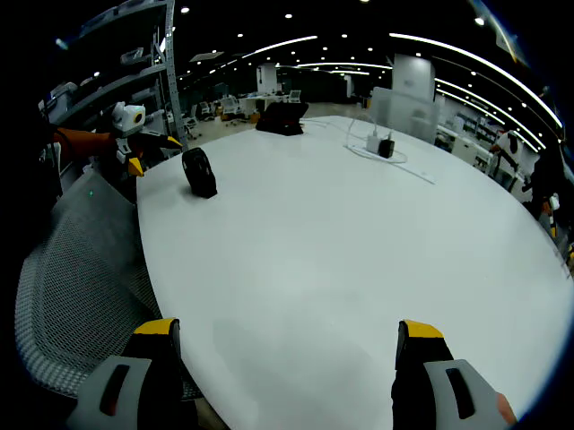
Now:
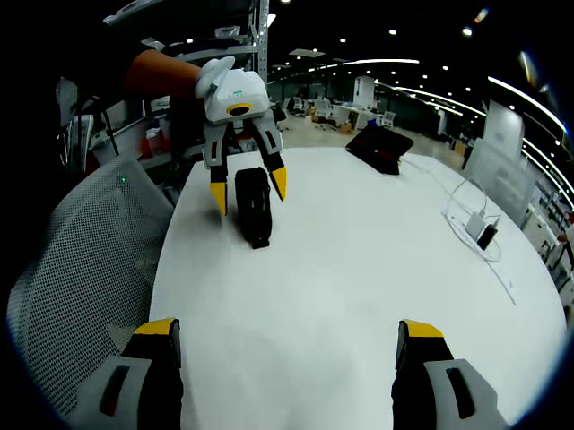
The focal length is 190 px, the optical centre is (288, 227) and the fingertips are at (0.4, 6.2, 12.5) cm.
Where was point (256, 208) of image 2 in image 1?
[203, 170]
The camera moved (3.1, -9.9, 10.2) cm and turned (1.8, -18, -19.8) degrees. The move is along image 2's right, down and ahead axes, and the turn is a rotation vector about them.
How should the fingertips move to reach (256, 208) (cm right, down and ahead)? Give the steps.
Match in image 1: (203, 170)
Lens distortion: too large to triangulate
Depth ≈ 24.2 cm
Right of the camera = (x - centre x) * depth / focal length = (256 - 288) * 24.2 / 190 = -4.1 cm
Down from the camera = (y - centre y) * depth / focal length = (208 - 227) * 24.2 / 190 = -2.4 cm
Offset = (right, down, depth) - fingertips = (-4.1, -2.4, 24.2) - (0.4, 6.2, 12.5) = (-4.5, -8.6, 11.7) cm
Between the fingers? no
